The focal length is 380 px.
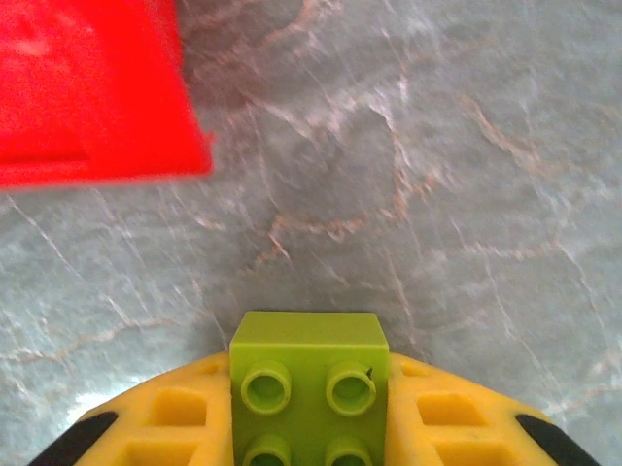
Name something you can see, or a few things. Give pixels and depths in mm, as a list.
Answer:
- lime green brick [309,364]: 74 mm

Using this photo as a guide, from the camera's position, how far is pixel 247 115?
8.8 centimetres

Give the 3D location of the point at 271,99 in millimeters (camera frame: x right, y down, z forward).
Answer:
(-10, -30, 88)

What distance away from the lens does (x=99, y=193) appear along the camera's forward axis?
0.09 m

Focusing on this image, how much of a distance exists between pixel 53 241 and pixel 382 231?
0.262 ft

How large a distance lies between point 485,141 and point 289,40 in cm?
5.1

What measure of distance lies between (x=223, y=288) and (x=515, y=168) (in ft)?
0.25

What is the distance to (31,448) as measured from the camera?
0.10 metres

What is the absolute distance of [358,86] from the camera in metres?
0.09

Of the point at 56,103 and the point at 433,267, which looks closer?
the point at 56,103

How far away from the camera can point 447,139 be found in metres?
0.09

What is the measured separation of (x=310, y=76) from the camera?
8.7 cm

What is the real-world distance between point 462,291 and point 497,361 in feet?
0.07

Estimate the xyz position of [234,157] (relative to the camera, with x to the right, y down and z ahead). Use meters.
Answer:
(-0.019, -0.017, 0.089)

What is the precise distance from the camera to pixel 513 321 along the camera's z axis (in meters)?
0.10

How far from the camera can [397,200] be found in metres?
0.09

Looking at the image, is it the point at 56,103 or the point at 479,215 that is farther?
the point at 479,215
